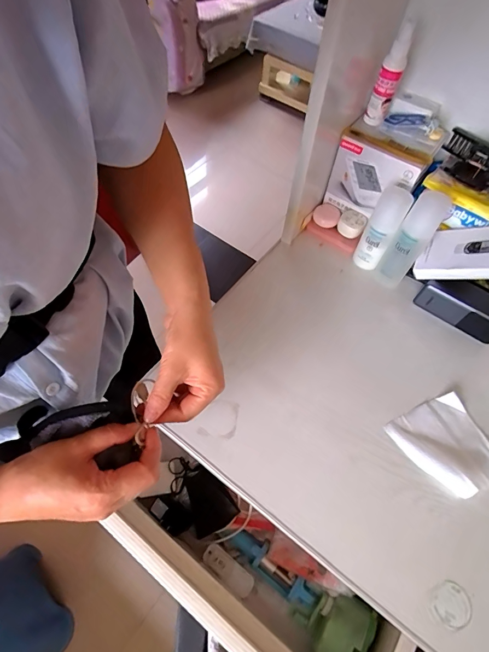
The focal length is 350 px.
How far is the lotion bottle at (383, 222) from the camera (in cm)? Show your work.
Endpoints: (402, 187), (359, 268)
Actual span: about 14.7 cm
Apparent span = sqrt((402 - 359)^2 + (268 - 187)^2) = 92 px
Depth = focal length * actual span / apparent span = 350 * 14.7 / 92 = 55.9 cm
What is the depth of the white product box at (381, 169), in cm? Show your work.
Endpoints: (338, 144), (423, 175)
Actual span: about 15.0 cm
Apparent span = sqrt((423 - 338)^2 + (175 - 144)^2) = 90 px
Depth = focal length * actual span / apparent span = 350 * 15.0 / 90 = 58.3 cm
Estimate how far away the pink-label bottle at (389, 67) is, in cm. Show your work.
Endpoints: (411, 21), (369, 125)
Actual span: about 16.3 cm
Apparent span = sqrt((411 - 369)^2 + (125 - 21)^2) = 112 px
Depth = focal length * actual span / apparent span = 350 * 16.3 / 112 = 50.9 cm
